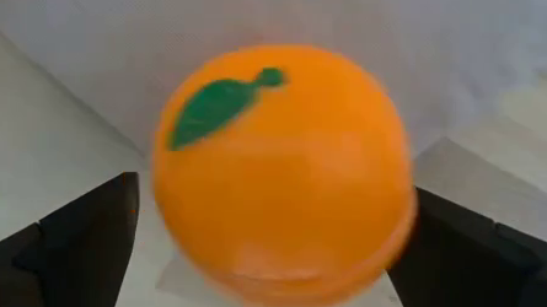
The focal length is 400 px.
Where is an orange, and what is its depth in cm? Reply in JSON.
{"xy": [285, 190], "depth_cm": 7.4}
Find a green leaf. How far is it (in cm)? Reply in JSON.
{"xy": [225, 97], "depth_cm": 7.7}
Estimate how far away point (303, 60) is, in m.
0.08
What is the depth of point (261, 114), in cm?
7.5
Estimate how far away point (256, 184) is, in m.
0.07
